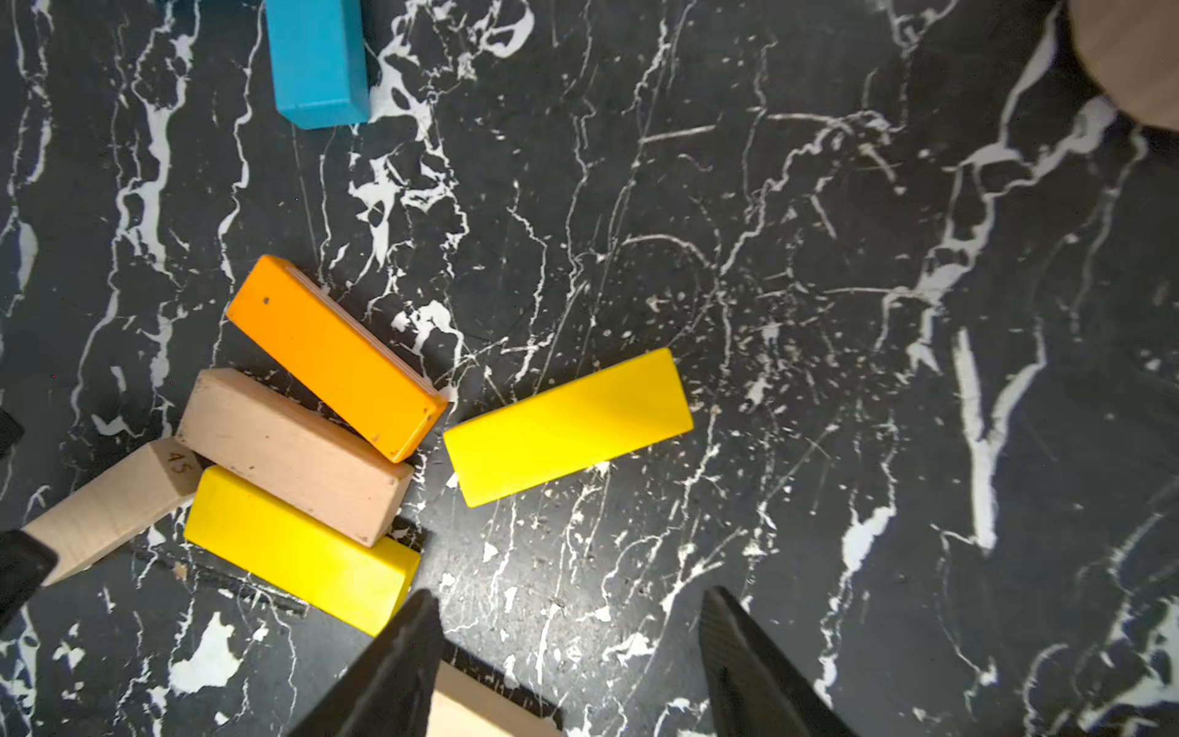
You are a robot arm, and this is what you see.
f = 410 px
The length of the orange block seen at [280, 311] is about 8.9cm.
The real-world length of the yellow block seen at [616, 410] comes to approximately 8.9cm.
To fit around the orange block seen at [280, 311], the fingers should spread 3.1cm.
